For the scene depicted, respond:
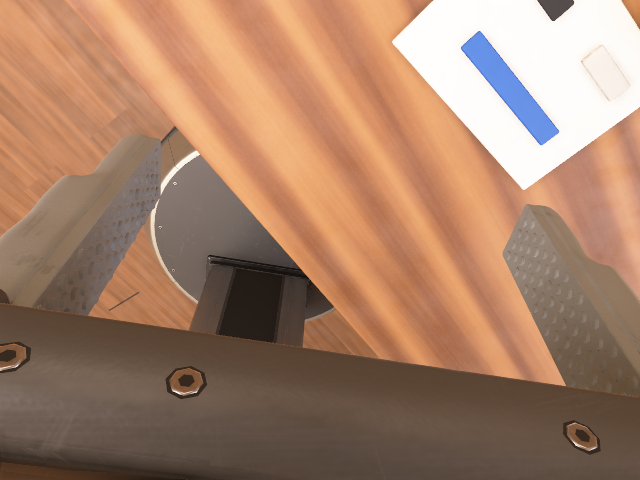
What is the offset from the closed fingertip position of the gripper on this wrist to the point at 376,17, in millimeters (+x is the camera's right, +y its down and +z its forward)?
(31, -135, 173)

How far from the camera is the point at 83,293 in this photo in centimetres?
10.1

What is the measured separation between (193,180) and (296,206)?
0.596 meters

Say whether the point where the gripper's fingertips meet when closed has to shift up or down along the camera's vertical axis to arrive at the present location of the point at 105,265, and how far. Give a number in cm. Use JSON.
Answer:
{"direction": "down", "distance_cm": 1.8}

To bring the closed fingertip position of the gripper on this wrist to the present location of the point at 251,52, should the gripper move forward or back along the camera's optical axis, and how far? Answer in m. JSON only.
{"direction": "forward", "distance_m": 0.187}

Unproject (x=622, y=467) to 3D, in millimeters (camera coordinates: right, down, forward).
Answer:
(37, 28, 60)

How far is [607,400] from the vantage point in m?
0.069

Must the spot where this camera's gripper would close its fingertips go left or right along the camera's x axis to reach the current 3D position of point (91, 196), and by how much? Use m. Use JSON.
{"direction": "left", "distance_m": 0.058}

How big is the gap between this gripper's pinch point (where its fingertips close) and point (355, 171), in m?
0.240

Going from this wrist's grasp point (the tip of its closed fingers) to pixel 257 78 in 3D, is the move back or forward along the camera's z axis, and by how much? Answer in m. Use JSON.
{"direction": "forward", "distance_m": 0.197}

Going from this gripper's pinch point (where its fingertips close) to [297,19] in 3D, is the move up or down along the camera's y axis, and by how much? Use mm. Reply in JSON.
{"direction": "up", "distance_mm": 135}

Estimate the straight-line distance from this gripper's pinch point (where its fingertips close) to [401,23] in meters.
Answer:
0.224

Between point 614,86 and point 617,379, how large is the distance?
0.311 metres

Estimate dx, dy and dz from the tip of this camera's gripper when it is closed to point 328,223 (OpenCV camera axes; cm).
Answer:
(0.0, -0.1, 26.3)

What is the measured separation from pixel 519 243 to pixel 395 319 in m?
0.334

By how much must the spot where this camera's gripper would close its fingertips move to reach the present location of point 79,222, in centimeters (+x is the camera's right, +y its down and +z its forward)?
(-5.7, 0.9, -5.0)

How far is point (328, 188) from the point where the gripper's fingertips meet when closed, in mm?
247

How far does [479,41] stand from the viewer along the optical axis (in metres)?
0.326

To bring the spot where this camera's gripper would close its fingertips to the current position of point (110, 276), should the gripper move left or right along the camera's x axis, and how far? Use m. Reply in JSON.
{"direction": "left", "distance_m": 0.056}

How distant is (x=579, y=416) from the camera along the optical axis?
0.215ft
